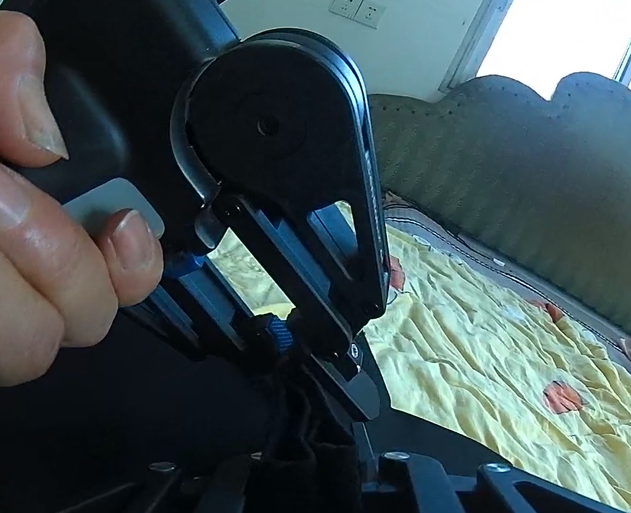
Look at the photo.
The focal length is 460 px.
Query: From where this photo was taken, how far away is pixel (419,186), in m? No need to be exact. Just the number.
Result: 1.5
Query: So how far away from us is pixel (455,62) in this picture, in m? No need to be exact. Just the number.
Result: 1.4
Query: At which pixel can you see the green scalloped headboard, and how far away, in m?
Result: (550,172), 1.4 m
